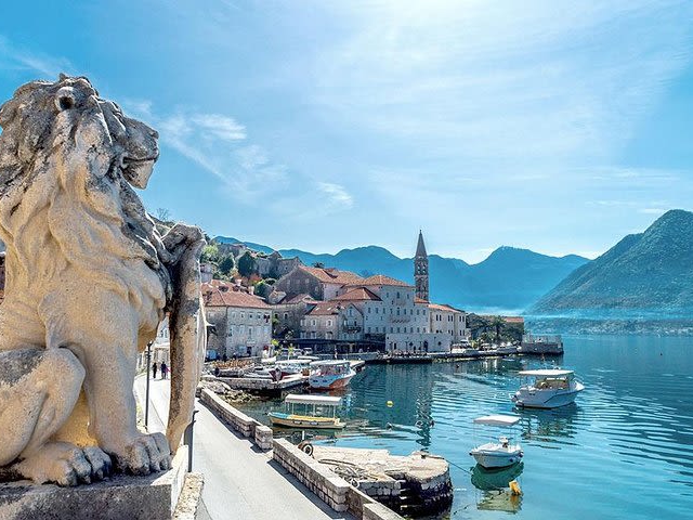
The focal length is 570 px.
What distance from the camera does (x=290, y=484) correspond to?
474 inches

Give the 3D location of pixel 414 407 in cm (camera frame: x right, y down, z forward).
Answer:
(424, 926, 3597)

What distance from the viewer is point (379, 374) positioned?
55680 millimetres

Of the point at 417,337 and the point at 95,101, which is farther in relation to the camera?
the point at 417,337

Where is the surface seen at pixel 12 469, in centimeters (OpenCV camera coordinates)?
(-151, 94, 257)

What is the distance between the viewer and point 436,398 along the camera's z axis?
40.4 metres

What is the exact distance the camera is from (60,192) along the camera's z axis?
110 inches

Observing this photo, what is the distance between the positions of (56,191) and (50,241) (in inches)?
9.6

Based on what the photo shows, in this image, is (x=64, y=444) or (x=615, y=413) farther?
(x=615, y=413)

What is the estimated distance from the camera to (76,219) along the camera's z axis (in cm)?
274

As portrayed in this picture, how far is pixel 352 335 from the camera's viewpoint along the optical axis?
7401 centimetres

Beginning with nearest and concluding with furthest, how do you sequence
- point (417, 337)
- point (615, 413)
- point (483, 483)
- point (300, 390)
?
point (483, 483) < point (615, 413) < point (300, 390) < point (417, 337)

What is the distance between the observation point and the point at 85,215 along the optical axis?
2.75m

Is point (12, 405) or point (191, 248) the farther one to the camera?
point (191, 248)

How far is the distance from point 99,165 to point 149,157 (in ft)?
1.37

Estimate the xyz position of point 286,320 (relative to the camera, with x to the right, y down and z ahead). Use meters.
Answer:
(-8.17, 8.18, 77.88)

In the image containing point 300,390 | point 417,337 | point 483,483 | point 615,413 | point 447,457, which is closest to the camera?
point 483,483

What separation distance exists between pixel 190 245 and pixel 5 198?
36.2 inches

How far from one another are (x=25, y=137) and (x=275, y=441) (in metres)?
12.6

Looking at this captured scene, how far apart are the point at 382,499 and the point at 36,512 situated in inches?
547

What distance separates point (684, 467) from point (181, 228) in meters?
25.2

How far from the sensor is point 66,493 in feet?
7.87

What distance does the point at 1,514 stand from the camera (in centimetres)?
235
